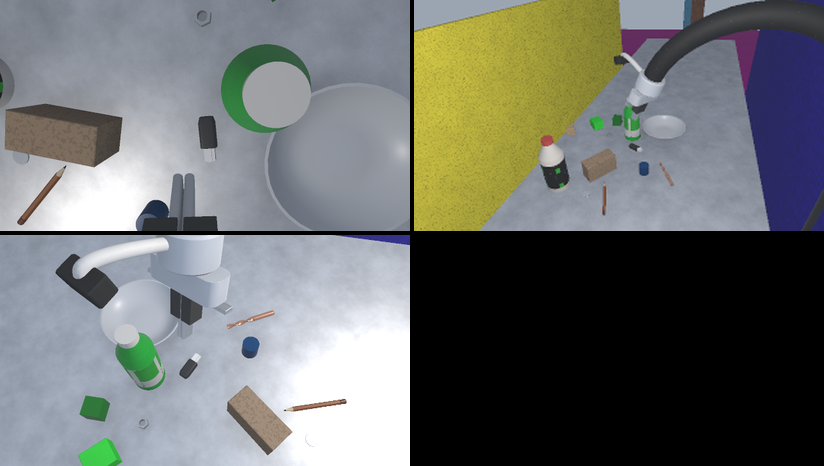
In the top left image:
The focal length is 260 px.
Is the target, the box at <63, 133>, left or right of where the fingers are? left
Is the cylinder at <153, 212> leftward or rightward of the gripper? left
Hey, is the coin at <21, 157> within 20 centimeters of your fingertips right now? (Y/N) N
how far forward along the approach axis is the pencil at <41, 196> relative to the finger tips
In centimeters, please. 10.6 centimeters
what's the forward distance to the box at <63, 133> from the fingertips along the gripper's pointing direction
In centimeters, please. 8.6 centimeters
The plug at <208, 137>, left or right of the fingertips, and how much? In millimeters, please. 19 millimeters to the right
